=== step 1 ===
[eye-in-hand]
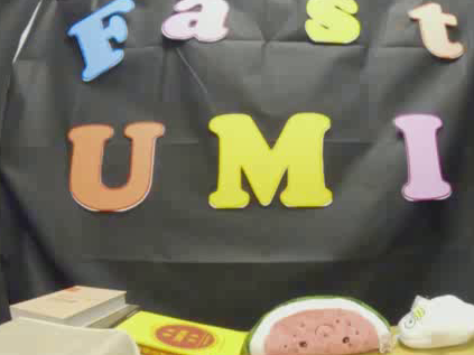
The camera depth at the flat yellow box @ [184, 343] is 0.64 meters.
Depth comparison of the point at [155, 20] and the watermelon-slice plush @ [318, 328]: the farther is the point at [155, 20].
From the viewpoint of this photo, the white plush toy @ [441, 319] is 0.61 meters away.
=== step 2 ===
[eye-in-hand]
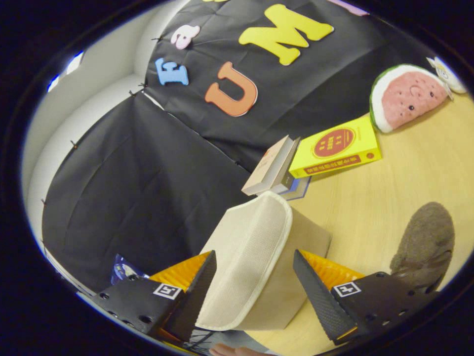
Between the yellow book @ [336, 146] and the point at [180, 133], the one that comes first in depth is the yellow book @ [336, 146].
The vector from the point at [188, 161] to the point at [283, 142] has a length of 0.70 meters.
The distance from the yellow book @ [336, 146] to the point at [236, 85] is 0.65 meters.
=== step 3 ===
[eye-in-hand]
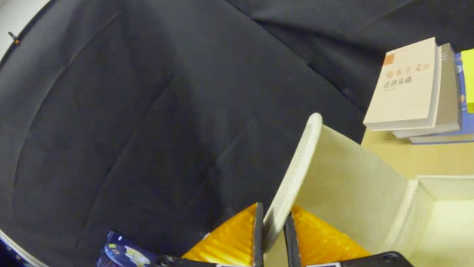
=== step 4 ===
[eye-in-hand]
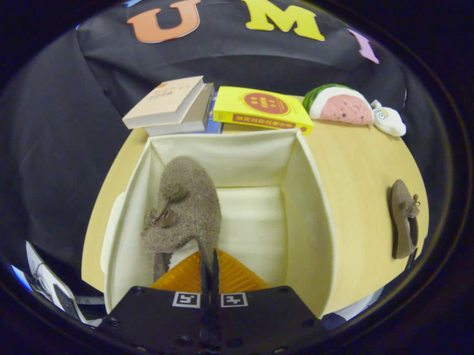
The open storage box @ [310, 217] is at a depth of 0.16 meters.
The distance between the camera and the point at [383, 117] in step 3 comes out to 0.42 meters.
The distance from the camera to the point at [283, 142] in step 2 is 0.60 meters.
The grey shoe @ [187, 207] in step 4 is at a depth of 0.14 meters.
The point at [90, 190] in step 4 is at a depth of 0.55 meters.
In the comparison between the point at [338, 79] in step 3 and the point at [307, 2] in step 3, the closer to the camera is the point at [307, 2] in step 3.
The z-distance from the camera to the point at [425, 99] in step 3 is 0.32 meters.
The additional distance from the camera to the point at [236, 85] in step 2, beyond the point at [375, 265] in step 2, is 0.59 meters.
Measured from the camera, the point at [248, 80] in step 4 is 0.59 meters away.
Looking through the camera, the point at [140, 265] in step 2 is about 0.77 meters away.
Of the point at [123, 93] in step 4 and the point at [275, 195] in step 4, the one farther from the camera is the point at [123, 93] in step 4.
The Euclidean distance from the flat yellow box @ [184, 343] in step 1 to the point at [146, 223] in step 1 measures 0.50 meters.
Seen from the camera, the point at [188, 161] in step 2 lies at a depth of 1.07 meters.
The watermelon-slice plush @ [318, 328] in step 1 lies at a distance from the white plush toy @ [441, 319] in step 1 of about 0.27 meters.
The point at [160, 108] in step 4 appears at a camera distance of 0.31 meters.
